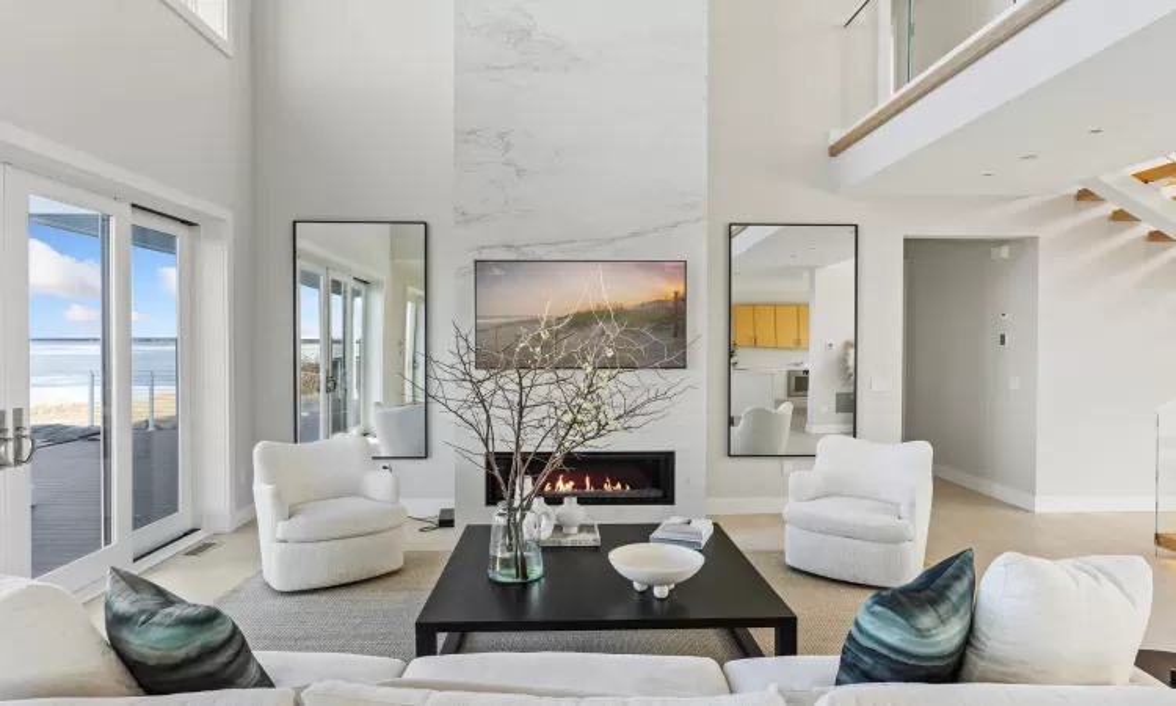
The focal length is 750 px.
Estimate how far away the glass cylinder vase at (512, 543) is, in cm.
287.1
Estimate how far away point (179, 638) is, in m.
1.434
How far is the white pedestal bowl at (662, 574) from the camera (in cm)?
280.3
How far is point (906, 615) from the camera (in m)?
1.503
